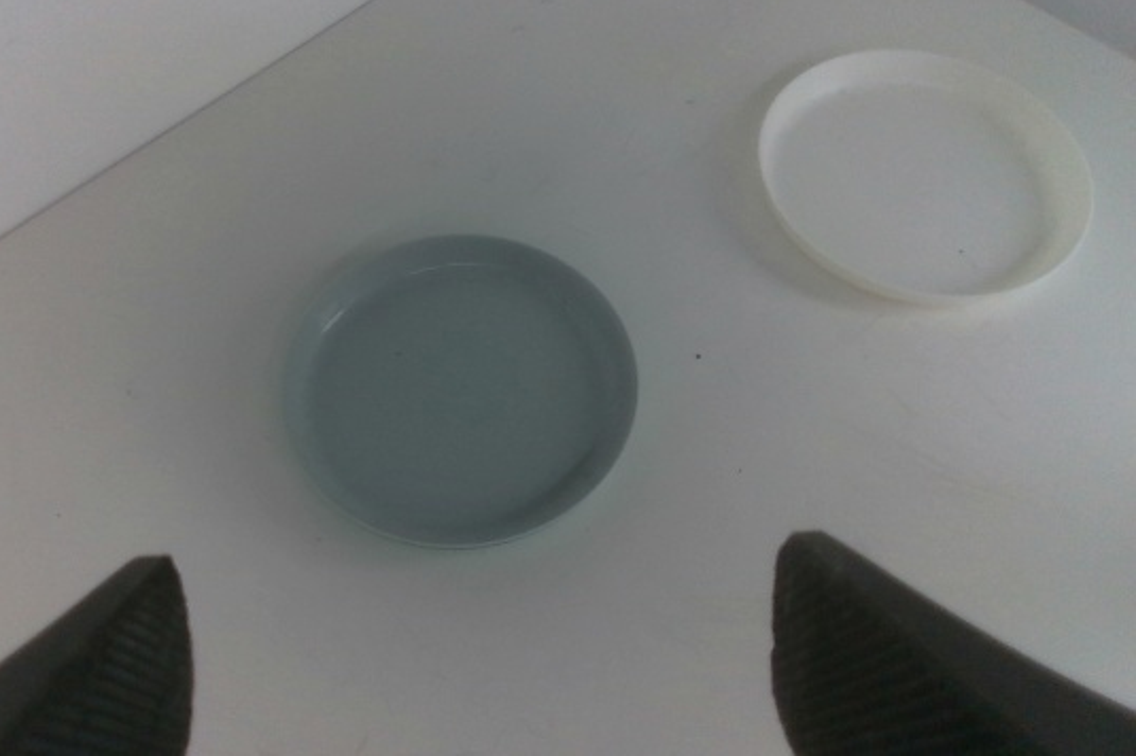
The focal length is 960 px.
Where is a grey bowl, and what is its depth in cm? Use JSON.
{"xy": [461, 389], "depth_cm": 52.8}
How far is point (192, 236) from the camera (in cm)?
59.5
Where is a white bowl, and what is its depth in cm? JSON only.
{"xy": [926, 173], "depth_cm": 59.0}
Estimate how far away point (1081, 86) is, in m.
0.629
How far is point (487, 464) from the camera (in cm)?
50.3
